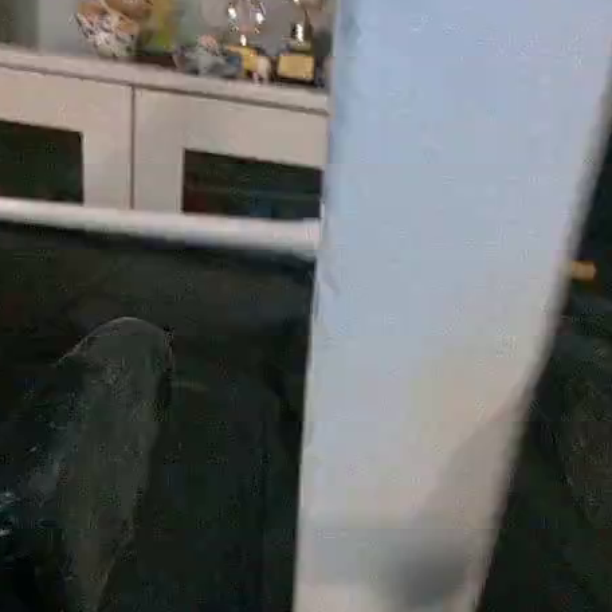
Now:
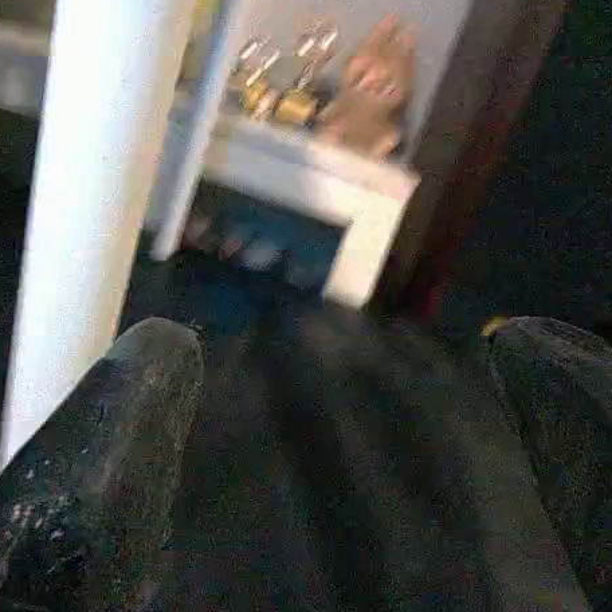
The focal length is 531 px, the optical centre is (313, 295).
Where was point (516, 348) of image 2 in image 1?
on the gripper
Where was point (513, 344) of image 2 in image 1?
on the gripper
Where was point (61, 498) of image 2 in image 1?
on the gripper
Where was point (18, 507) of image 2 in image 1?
on the gripper
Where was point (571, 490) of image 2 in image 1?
on the gripper
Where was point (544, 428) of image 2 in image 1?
on the gripper
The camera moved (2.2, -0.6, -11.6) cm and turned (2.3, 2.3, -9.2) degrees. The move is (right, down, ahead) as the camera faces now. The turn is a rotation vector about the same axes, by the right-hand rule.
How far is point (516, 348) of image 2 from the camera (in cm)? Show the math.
Same point in image 1: it moves with the camera, so can't triangulate
Estimated depth ≈ 8.9 cm
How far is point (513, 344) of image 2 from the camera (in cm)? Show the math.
Same point in image 1: it moves with the camera, so can't triangulate
Estimated depth ≈ 9.0 cm
